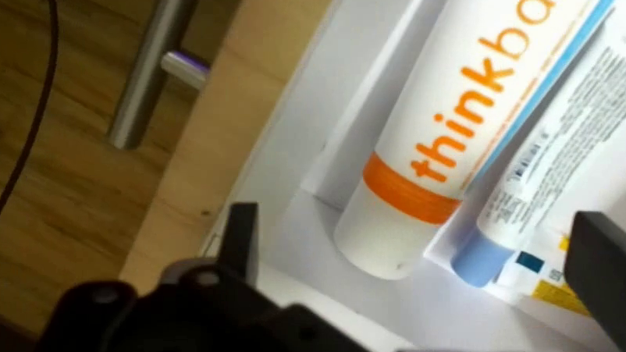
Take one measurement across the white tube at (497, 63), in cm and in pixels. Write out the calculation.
True size ≈ 4.1 cm
Edges: (436, 22), (542, 94)
Apparent size = √((542 - 436)² + (94 - 22)²) = 128 px
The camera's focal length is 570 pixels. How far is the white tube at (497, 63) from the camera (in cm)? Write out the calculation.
Distance from the camera = focal length × true size / apparent size = 570 × 4.1 / 128 = 18.3 cm
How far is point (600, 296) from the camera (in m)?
0.143
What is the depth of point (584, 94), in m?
0.192
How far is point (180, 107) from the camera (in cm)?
106.3
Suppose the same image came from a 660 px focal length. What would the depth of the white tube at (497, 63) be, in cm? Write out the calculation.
Distance from the camera = focal length × true size / apparent size = 660 × 4.1 / 128 = 21.1 cm
